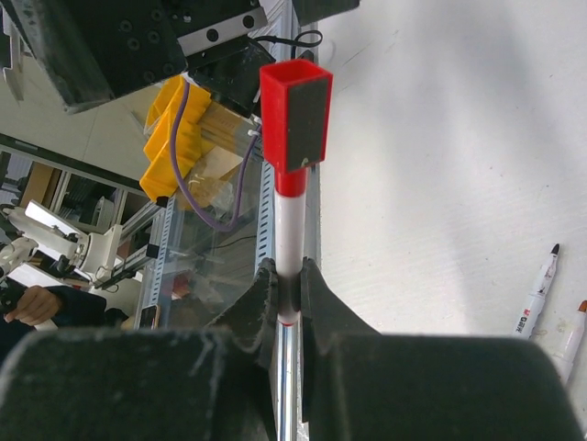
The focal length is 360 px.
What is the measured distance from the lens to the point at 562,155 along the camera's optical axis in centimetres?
23.8

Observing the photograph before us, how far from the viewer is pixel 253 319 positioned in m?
0.08

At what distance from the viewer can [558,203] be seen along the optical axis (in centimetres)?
23.2

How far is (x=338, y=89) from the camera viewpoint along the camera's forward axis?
0.45 meters

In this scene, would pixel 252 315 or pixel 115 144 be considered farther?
pixel 115 144

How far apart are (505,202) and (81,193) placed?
296.7 cm

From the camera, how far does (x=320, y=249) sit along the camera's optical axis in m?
0.40

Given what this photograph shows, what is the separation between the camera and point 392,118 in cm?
36.6

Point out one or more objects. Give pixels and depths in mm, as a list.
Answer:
- white pen barrel [290,230]: 108 mm

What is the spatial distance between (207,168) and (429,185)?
524mm

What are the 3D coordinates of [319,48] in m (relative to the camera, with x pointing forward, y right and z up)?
(0.513, 0.036, 0.252)

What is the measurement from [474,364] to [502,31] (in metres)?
0.36

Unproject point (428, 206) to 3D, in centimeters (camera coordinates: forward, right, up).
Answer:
(30.4, 11.4, 1.4)

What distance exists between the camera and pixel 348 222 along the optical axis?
0.37m

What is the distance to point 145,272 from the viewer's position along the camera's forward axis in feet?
2.68

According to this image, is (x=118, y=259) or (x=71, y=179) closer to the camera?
(x=118, y=259)

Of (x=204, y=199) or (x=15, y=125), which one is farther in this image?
(x=15, y=125)

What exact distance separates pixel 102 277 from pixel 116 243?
0.309ft
